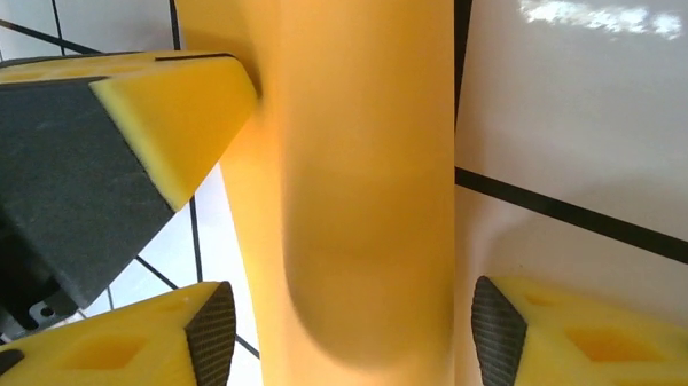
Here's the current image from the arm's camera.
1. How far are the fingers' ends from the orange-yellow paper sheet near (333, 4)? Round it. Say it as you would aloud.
Two inches
